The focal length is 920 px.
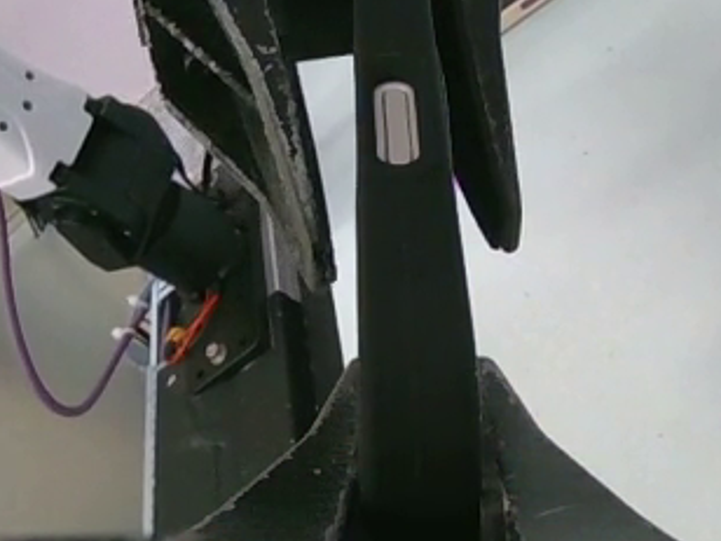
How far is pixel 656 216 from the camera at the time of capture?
1.357 feet

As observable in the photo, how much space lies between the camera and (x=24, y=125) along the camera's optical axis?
1.728ft

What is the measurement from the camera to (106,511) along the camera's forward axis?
0.607m

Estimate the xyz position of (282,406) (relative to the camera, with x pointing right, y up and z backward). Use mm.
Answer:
(-44, -77, -529)

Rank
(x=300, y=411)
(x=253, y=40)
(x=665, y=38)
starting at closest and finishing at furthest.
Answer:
(x=253, y=40), (x=665, y=38), (x=300, y=411)

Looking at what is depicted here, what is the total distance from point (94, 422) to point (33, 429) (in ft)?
0.297

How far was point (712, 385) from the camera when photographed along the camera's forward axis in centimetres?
35.6

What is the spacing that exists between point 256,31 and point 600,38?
1.228 feet

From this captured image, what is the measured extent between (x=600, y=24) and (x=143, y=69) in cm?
53.8

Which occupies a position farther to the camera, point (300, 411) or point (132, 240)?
point (132, 240)

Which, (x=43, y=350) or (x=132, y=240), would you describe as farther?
(x=43, y=350)

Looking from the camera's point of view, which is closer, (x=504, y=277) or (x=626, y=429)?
(x=626, y=429)

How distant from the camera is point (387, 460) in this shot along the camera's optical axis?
0.085 m

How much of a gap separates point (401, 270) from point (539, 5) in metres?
0.491

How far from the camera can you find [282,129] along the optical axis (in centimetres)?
17.1

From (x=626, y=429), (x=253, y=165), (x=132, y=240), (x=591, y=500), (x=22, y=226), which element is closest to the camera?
(x=591, y=500)

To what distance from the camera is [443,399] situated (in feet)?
0.286

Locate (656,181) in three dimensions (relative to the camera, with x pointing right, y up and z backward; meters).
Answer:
(0.140, 0.042, -0.423)

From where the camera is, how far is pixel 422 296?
0.093 metres

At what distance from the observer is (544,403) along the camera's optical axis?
16.10 inches

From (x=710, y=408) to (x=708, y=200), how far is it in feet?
0.325

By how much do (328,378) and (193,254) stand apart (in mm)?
142

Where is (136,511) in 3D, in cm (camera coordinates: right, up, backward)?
(-13.8, -15.0, -58.3)
